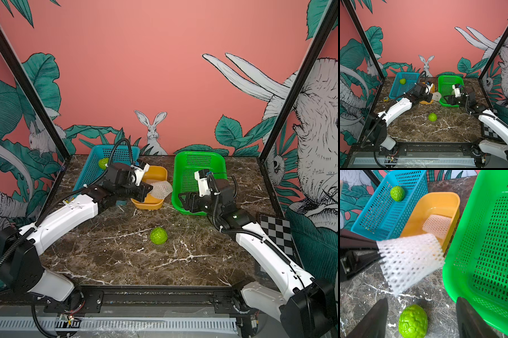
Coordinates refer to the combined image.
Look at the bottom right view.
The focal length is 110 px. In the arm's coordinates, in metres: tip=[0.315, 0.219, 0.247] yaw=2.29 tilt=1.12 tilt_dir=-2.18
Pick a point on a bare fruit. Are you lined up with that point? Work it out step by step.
Bare fruit: at (412, 321)
Spot straight below the gripper: (462, 316)
Gap right in the image ≈ -0.103 m
Gap up in the image ≈ -0.011 m
Image right, in the arm's axes = (cos(yaw), sin(yaw)) = (cos(2.29), sin(2.29)) = (-0.659, 0.752)
Image up, in the arm's axes = (-sin(yaw), cos(yaw)) = (-0.752, -0.659)
Move = gap right × image right + gap up × image up = -0.103 × (-0.659, 0.752) + (-0.011) × (-0.752, -0.659) = (0.076, -0.070) m
Target = tip + move = (0.315, 0.219) + (0.076, -0.070) = (0.391, 0.149) m
Distance to move = √(0.076² + (-0.070)²) = 0.103 m
Lined up (within 0.02 m)? 0.103 ≥ 0.02, so no
